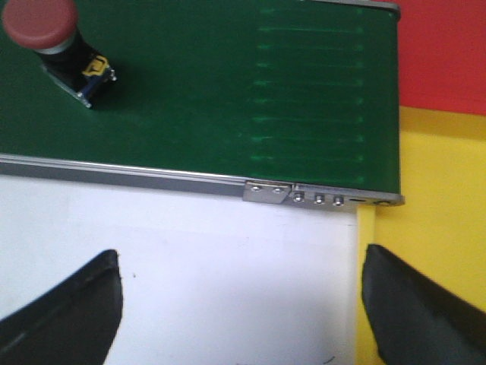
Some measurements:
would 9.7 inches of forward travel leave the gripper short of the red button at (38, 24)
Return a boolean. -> false
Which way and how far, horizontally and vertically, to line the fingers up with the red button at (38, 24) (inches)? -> left: 4.1 inches; up: 2.9 inches
